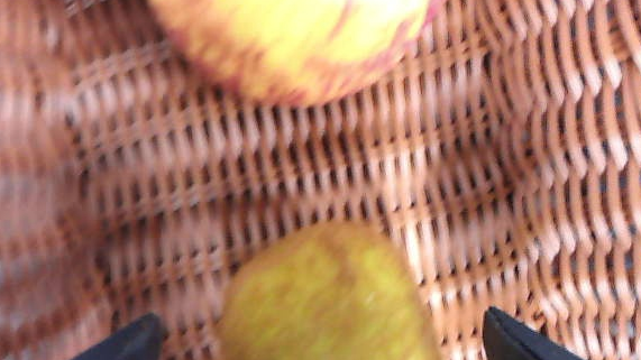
### Give me the in-plane correction for aiming the gripper at the apple. Answer in inches. Answer in a sentence.
The offset is 0 inches to the left and 3 inches up.

### What distance separates the yellowish fruit from the camera? Answer in inches. Tell me briefly.
Roughly 4 inches.

